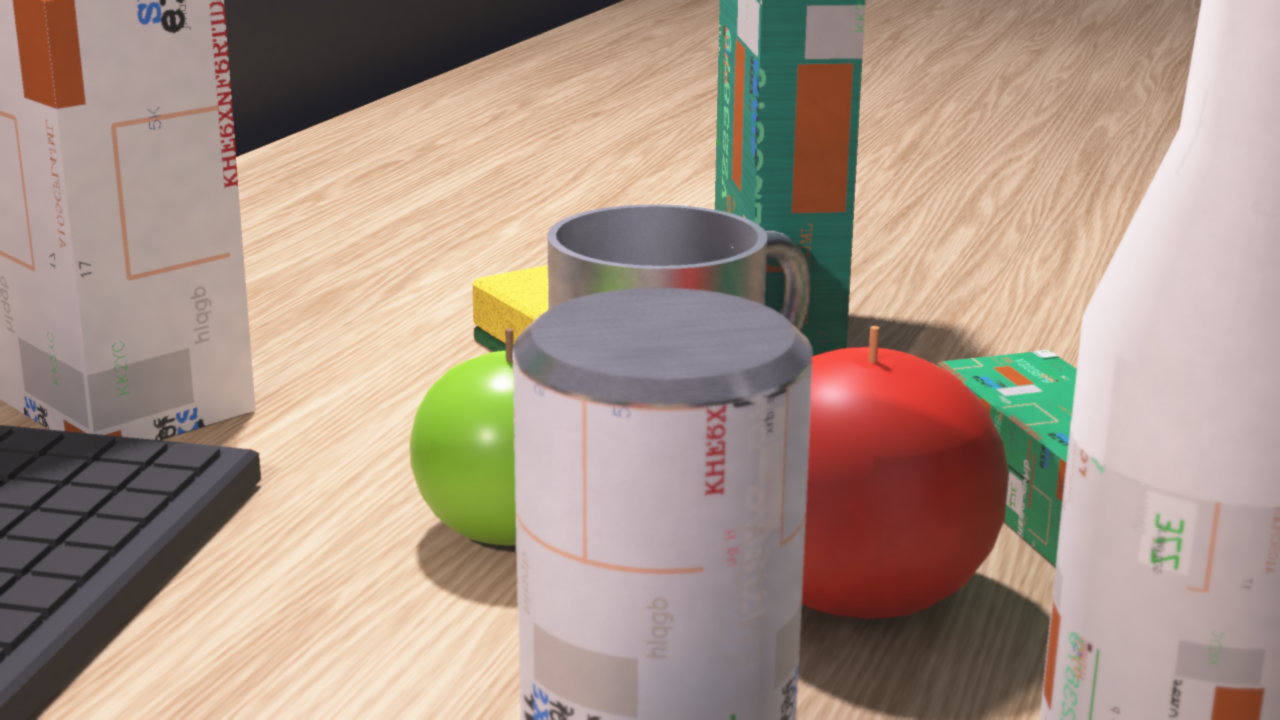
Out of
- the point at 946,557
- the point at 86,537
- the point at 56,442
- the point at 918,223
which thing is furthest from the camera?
the point at 918,223

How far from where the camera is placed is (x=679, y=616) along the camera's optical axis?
370 millimetres

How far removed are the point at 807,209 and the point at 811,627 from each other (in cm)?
19.9

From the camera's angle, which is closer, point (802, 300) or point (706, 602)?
point (706, 602)

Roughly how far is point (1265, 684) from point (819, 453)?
0.533ft

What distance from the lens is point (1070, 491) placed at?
13.70 inches

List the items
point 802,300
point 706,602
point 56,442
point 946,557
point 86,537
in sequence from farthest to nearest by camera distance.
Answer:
point 802,300 → point 56,442 → point 86,537 → point 946,557 → point 706,602

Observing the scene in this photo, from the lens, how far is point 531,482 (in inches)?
14.80

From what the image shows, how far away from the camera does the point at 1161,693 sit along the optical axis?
1.101 feet

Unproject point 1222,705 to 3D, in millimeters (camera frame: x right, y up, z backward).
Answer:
(112, -66, -332)

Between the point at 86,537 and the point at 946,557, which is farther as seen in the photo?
the point at 86,537

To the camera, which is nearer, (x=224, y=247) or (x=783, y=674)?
(x=783, y=674)

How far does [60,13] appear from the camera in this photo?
0.56m

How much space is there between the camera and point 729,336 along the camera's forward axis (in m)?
0.38

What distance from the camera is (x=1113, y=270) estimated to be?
0.33 m

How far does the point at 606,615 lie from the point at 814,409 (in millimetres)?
127

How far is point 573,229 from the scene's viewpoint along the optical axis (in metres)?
0.62

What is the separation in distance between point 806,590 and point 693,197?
470 millimetres

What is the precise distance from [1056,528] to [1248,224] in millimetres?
239

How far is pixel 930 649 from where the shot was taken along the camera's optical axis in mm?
492

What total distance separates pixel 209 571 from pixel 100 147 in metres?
0.15

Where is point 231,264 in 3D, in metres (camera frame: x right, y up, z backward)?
(-0.147, 0.034, -0.625)

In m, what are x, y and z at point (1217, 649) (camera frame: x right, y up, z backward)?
(0.109, -0.055, -0.328)
